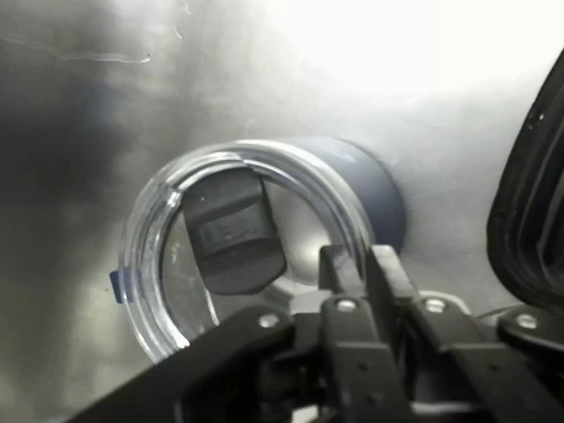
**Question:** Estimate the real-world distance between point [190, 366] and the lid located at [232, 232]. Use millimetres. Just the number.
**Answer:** 96

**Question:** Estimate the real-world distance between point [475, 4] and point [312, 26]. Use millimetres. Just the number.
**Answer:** 78

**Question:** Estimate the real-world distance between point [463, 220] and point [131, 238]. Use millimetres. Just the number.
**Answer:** 162

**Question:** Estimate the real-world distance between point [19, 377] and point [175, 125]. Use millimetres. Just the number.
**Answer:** 178

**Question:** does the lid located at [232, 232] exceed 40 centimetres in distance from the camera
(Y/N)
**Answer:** N.

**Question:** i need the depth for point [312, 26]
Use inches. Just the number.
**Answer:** 11.3

